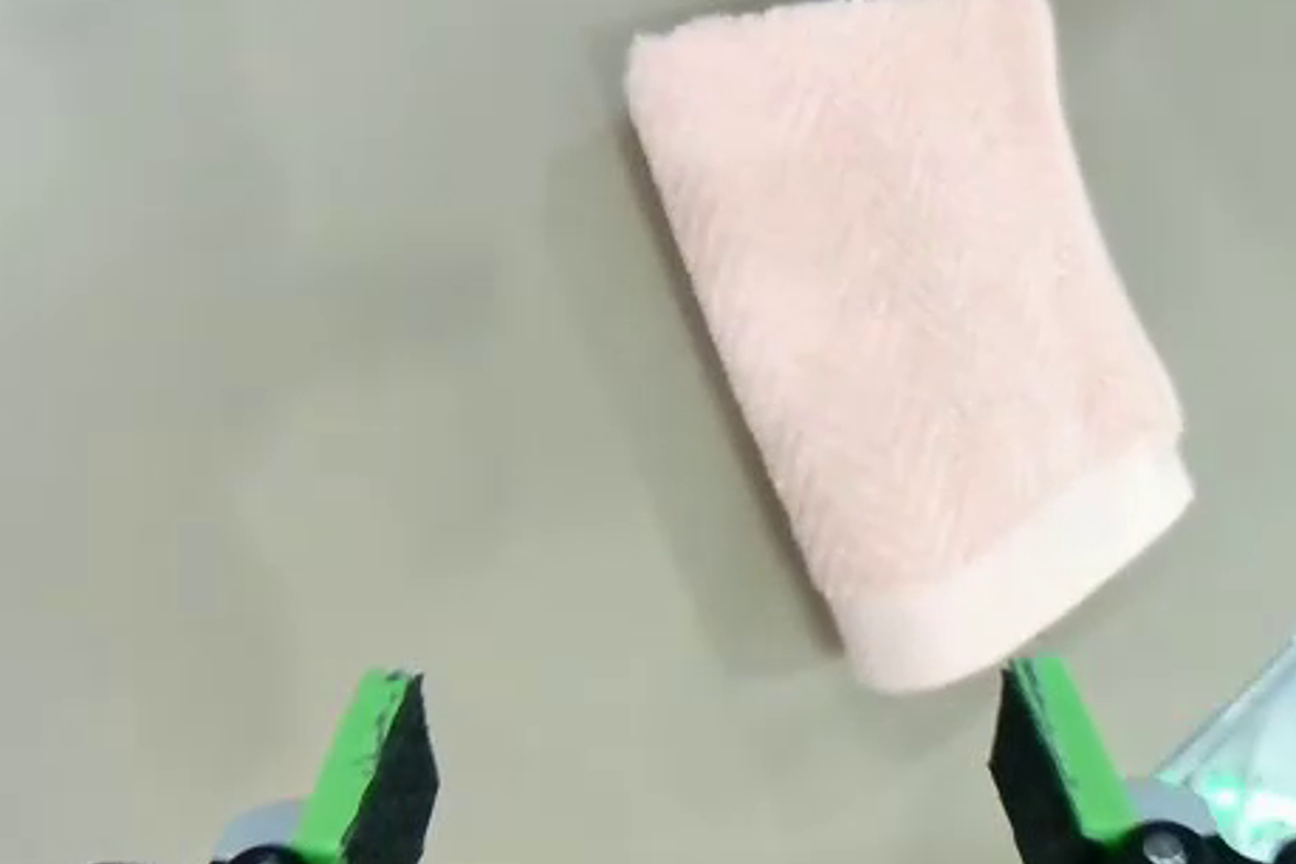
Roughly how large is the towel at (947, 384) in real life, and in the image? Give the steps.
Actual span ≈ 25.6 cm
Endpoints: (821, 5), (1032, 637)
Apparent span = √((1032 - 821)² + (637 - 5)²) = 666 px
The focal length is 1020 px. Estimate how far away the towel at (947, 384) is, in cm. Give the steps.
Distance from the camera = focal length · actual span / apparent span = 1020 · 25.6 / 666 = 39.2 cm
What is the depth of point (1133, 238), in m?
0.526
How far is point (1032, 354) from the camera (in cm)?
40.1
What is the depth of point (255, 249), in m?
0.321
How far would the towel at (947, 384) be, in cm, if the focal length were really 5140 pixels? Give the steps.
Distance from the camera = focal length · actual span / apparent span = 5140 · 25.6 / 666 = 197.6 cm
